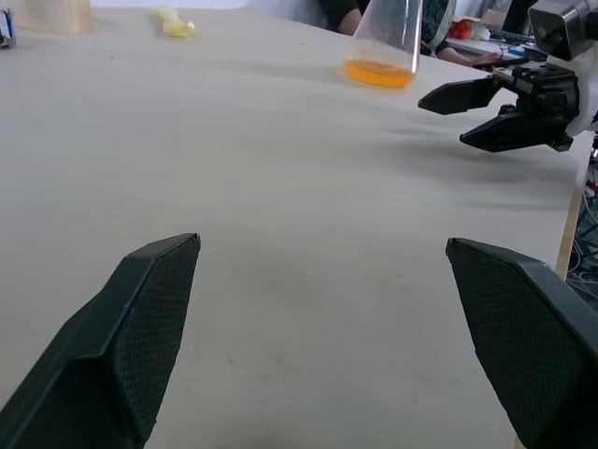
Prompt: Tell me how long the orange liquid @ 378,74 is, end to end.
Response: Roughly 88 millimetres

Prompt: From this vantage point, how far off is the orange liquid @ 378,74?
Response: Roughly 466 millimetres

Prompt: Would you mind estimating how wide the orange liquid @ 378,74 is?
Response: Roughly 28 millimetres

